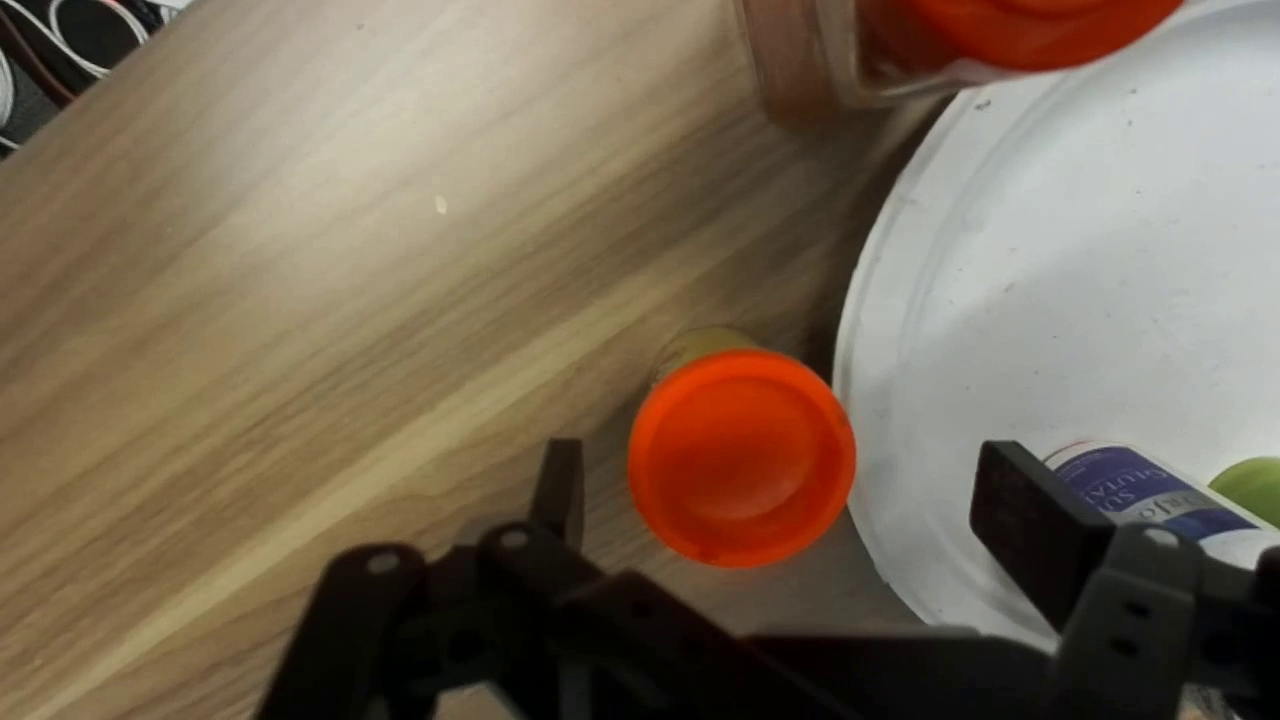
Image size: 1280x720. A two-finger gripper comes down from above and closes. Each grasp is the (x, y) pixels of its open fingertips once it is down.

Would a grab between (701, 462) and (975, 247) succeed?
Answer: No

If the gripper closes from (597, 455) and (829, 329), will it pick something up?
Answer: Yes

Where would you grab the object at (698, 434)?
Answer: [[593, 463], [862, 372]]

